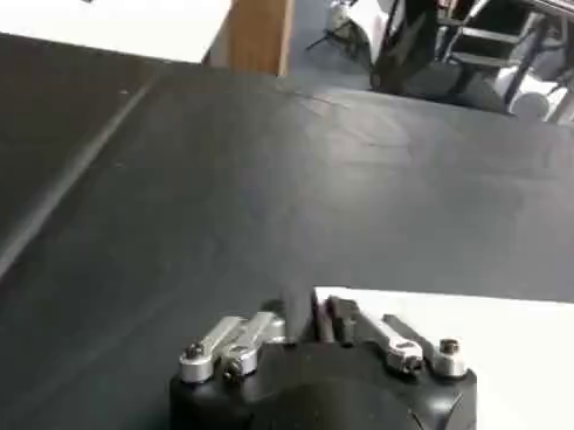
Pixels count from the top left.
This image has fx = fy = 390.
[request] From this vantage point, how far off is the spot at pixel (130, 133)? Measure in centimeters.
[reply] 34.2 centimeters
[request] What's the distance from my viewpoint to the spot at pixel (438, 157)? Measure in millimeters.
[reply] 388 millimeters
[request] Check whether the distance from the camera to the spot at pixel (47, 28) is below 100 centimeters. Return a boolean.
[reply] true
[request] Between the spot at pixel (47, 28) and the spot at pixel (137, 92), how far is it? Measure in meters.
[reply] 0.245 meters
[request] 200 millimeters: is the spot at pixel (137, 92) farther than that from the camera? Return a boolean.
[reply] true
